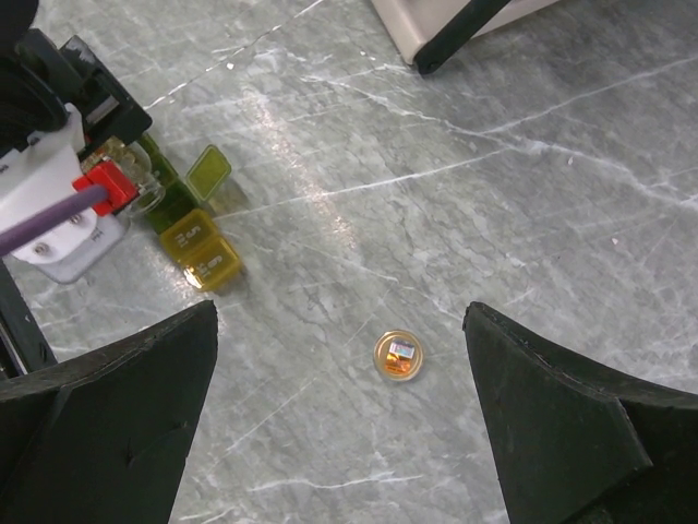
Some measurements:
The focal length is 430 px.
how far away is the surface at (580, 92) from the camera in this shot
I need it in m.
0.378

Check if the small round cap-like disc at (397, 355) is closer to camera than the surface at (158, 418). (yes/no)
No.

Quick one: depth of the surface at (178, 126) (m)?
0.380

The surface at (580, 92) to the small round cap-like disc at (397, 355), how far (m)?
0.283

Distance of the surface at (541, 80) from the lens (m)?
0.381

